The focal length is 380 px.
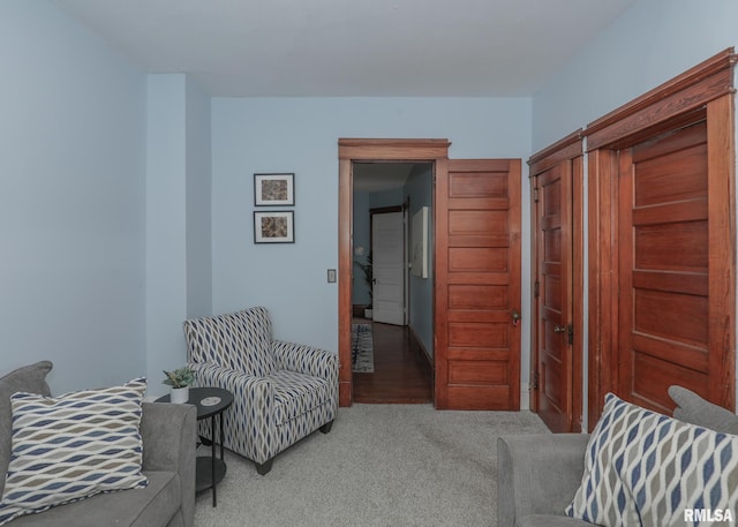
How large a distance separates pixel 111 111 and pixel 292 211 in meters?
1.44

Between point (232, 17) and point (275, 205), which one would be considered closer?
point (232, 17)

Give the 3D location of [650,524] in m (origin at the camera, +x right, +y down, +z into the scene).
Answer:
(0.84, 0.78, 1.12)

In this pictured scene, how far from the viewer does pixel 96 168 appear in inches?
91.7

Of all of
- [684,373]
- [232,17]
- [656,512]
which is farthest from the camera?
[232,17]

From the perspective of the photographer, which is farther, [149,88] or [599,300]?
[149,88]

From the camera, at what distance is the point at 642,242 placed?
6.88 feet

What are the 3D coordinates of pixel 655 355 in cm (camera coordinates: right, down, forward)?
(153, 49, 201)

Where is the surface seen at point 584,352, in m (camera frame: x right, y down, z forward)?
(1.42, 0.58, 2.48)

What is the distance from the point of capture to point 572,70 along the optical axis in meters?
2.65

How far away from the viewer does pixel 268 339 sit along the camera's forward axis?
3129mm

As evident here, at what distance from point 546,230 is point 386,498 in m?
2.26

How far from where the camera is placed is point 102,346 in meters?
2.39

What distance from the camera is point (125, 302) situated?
8.58ft

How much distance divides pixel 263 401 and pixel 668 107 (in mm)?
2644

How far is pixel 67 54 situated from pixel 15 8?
0.32 m

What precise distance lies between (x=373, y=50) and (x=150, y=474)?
2.68 m

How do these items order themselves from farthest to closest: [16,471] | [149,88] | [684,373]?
[149,88] → [684,373] → [16,471]

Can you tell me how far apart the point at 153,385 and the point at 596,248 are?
3.26 meters

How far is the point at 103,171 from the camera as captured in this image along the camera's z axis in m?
2.39

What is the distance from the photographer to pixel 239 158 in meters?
3.33

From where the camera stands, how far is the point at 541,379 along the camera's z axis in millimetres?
3156

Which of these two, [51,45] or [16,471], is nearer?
[16,471]
